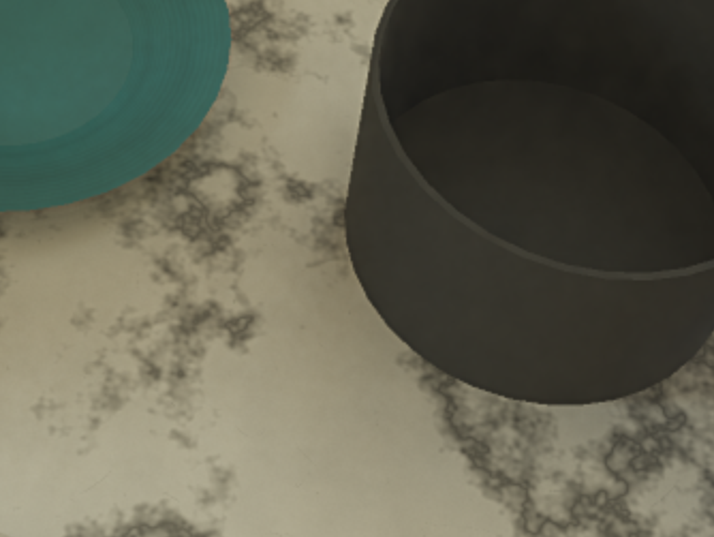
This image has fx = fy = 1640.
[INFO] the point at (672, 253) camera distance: 69 cm
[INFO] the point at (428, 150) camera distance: 70 cm
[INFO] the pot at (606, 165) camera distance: 71 cm
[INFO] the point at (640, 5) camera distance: 69 cm
